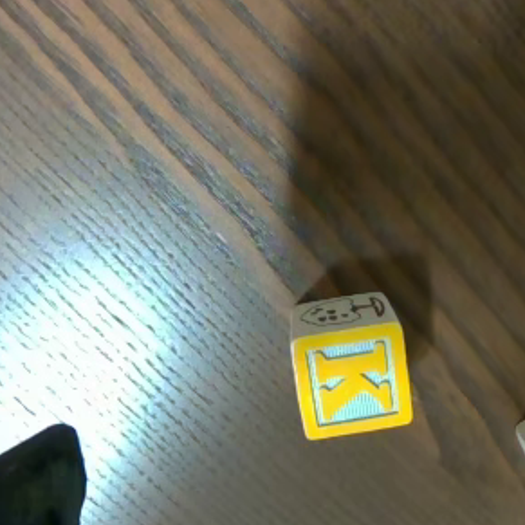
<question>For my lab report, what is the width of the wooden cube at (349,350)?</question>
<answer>2.9 cm</answer>
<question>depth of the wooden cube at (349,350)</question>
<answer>15.4 cm</answer>
